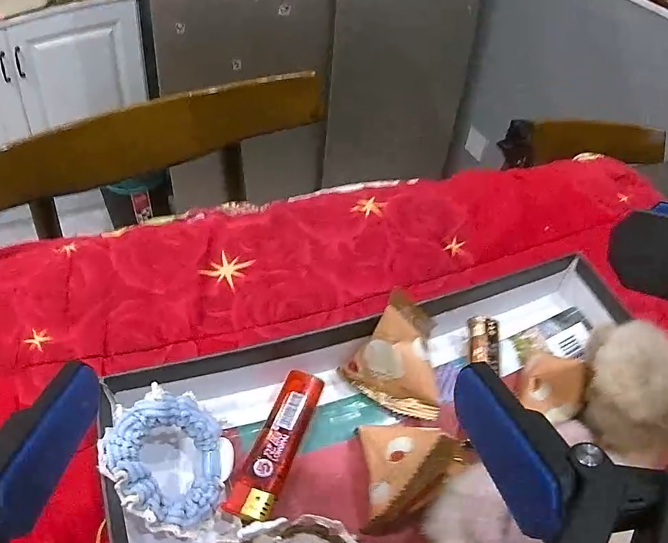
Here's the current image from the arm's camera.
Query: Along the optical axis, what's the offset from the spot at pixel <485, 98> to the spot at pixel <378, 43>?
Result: -206 mm.
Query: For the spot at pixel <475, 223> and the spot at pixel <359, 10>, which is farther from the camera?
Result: The spot at pixel <359, 10>.
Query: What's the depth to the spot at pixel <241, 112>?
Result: 531 mm.
